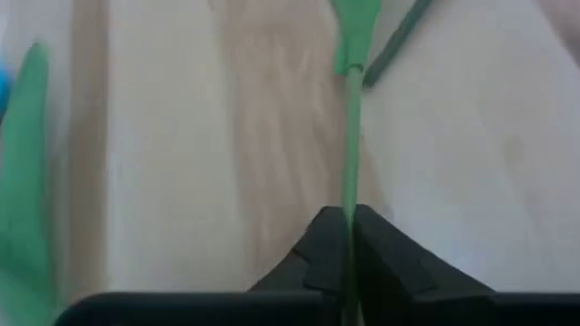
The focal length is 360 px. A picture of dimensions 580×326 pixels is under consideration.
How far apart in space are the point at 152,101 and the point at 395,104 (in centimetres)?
8.9

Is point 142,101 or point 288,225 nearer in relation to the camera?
point 288,225

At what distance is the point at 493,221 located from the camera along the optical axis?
106 millimetres

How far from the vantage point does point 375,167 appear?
0.380ft

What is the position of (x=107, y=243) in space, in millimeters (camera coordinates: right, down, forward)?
(-56, 25, 114)

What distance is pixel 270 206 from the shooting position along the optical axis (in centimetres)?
11.4

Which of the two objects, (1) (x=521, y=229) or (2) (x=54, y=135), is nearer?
(1) (x=521, y=229)

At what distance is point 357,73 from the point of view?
128 mm

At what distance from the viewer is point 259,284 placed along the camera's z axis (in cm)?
6.3

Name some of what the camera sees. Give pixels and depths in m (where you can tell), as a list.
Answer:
- thin green stem (349, 211)
- green tulip stem (349, 134): 0.118 m
- leaf (357, 3): 0.138 m

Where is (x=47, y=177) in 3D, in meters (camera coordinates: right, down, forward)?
(-0.081, 0.005, 0.124)

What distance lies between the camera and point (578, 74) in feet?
0.401

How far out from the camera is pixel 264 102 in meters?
0.129

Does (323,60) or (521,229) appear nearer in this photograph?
(521,229)

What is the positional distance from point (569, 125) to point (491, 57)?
0.118 feet

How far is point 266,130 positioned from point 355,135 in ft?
0.101

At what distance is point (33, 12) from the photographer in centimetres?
15.6
